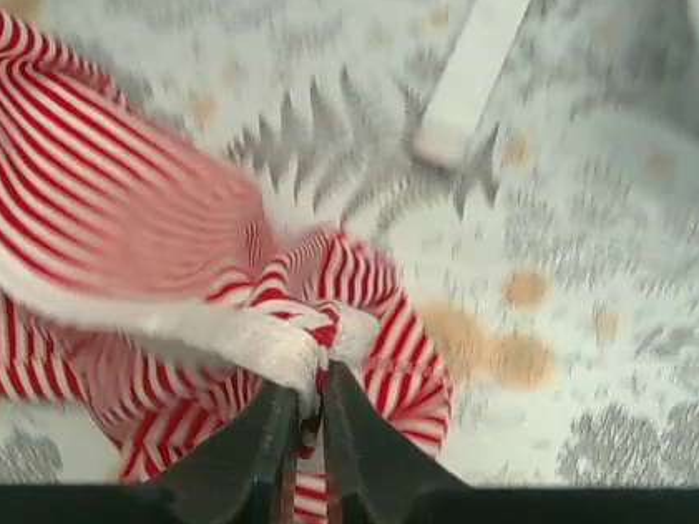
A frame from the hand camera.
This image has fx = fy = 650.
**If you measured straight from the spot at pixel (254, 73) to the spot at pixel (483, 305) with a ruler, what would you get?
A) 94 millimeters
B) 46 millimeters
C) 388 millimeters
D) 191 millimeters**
D)

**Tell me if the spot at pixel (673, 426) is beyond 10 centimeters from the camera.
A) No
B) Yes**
B)

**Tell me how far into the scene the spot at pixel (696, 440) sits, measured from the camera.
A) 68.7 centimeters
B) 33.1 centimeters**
B)

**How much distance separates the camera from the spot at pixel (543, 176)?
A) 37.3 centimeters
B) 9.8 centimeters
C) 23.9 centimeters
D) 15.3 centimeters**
A)

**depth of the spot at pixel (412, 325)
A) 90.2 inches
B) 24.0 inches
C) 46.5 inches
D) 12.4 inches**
D)

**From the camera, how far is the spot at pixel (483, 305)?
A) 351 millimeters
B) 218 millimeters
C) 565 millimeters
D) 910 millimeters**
A)

